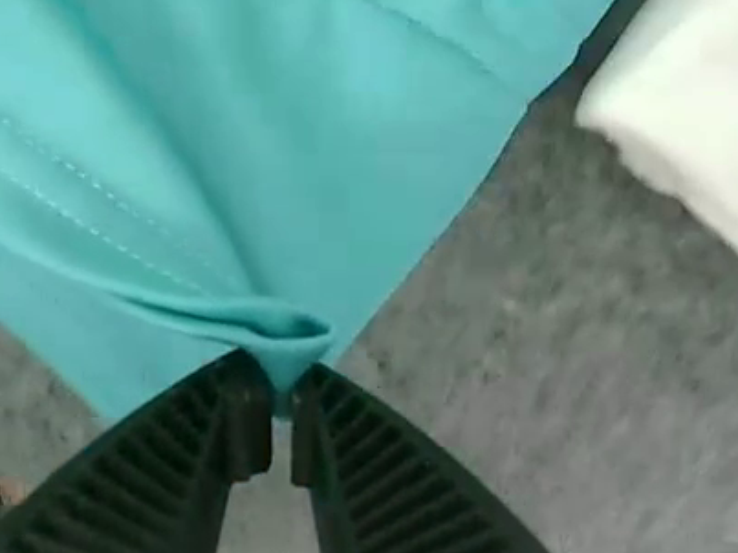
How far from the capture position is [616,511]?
245 millimetres

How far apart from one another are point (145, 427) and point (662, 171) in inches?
4.99

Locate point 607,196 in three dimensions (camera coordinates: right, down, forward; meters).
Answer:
(0.057, -0.019, 0.205)

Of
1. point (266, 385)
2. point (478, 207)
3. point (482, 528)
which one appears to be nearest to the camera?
point (482, 528)

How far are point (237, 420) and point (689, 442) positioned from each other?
0.162m

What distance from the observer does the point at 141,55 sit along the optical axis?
0.500 feet

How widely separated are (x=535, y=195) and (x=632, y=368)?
0.187 ft

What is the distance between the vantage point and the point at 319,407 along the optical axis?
12.0 cm

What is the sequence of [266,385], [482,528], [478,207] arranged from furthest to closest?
[478,207] → [266,385] → [482,528]

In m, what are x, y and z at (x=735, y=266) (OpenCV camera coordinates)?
(0.091, -0.003, 0.216)

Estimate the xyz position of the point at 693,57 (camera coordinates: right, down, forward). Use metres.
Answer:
(0.062, -0.042, 0.163)

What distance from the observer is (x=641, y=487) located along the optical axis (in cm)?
24.2

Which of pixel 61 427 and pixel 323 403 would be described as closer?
pixel 323 403

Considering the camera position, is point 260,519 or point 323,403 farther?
point 260,519

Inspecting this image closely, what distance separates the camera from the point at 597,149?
19.9 cm

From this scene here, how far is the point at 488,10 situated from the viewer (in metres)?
0.160

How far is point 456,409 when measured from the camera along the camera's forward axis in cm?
22.7

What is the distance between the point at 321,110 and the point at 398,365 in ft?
0.270

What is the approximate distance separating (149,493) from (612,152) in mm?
144

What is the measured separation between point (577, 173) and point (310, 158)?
0.074 meters

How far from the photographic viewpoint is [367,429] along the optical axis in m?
0.116

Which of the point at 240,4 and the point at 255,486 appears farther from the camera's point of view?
the point at 255,486

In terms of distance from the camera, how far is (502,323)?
217mm
